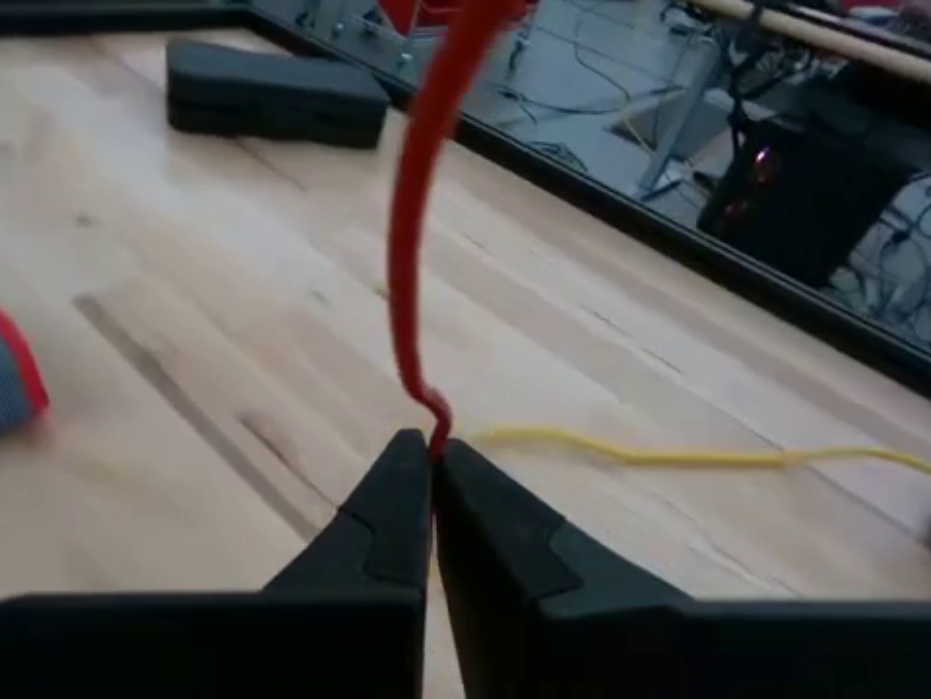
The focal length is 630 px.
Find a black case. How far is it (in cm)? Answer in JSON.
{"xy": [243, 94], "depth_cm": 43.1}
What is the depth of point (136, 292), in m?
0.298
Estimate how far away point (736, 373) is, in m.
0.355
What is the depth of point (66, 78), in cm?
46.3
